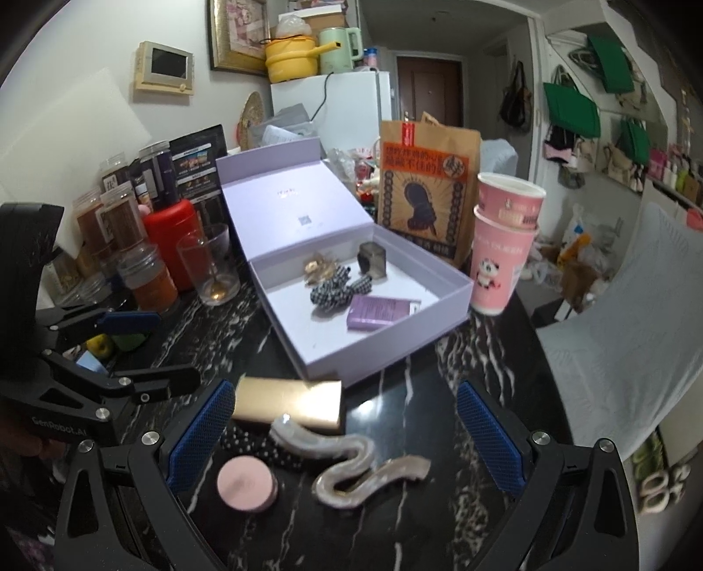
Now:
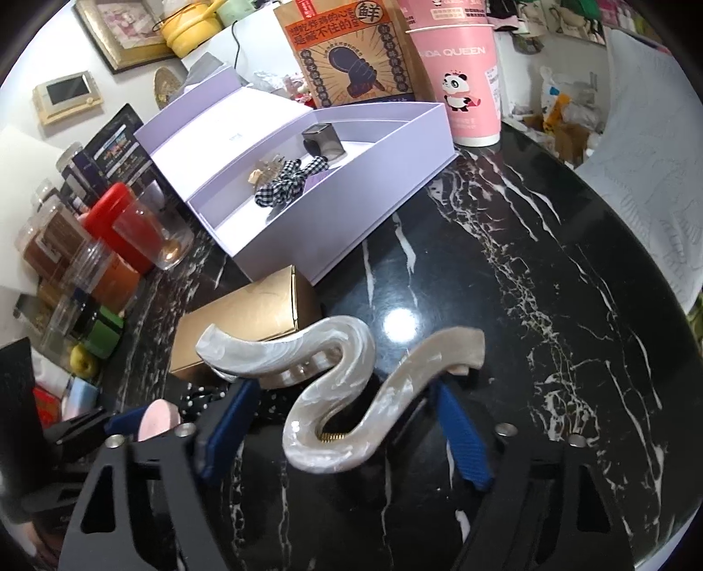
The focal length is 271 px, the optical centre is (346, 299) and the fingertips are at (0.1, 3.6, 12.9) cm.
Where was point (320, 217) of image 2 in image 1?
[363, 353]
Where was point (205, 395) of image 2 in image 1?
[249, 440]
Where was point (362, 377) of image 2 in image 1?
[363, 467]
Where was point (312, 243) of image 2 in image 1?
[351, 367]
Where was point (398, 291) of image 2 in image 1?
[395, 414]
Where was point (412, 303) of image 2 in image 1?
[401, 425]
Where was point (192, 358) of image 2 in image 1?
[249, 415]
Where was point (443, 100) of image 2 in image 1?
[475, 276]
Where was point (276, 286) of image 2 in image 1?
[326, 393]
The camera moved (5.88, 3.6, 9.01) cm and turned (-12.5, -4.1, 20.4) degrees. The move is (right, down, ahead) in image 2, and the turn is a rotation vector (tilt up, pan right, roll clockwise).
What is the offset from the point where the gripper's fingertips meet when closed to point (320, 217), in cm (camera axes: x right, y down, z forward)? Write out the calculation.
Match in image 1: (363, 353)
Lens distortion: small
Corrected for the turn = (363, 353) rotated by (12.5, 4.1, -20.4) degrees = (389, 282)
Parallax in x = 389 - 320 = 69 px
Pixels from centre = 389 - 346 = 43 px
Depth = (focal length · move right - pixels from centre · move ahead) / parallax = (271 · 5.88 - 43 · 9.01) / 69 = (1593.48 - 387.43) / 69 = 1206.05 / 69 = 17.5 cm
Right of the camera ≈ -1.7 cm
Down from the camera ≈ -5.5 cm
From the fingertips = (right, down, depth) - fingertips = (-1.7, -5.5, 17.5) - (0.1, 3.6, 12.9) = (-1.8, -9.1, 4.6) cm
Between the fingers? no
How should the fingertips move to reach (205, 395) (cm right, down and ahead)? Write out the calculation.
Match in image 1: (249, 440)
Lens distortion: too large to triangulate
Depth by eye ≈ 14.4 cm
Right of the camera ≈ -8.7 cm
Down from the camera ≈ 5.9 cm
From the fingertips = (right, down, depth) - fingertips = (-8.7, 5.9, 14.4) - (0.1, 3.6, 12.9) = (-8.8, 2.3, 1.5) cm
Between the fingers? no
